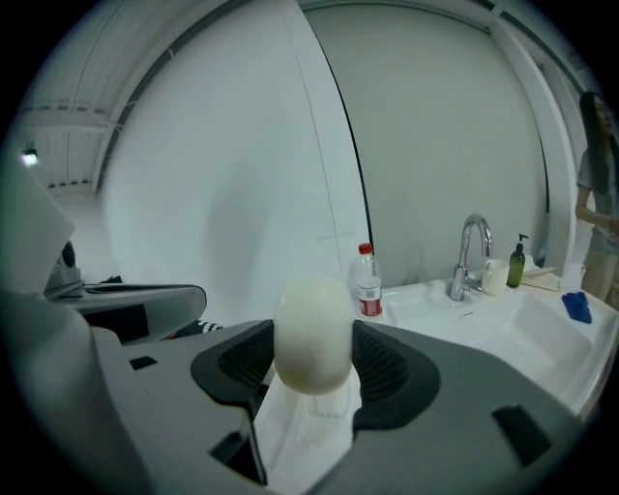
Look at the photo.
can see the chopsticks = false
soap (x, y) = (311, 334)
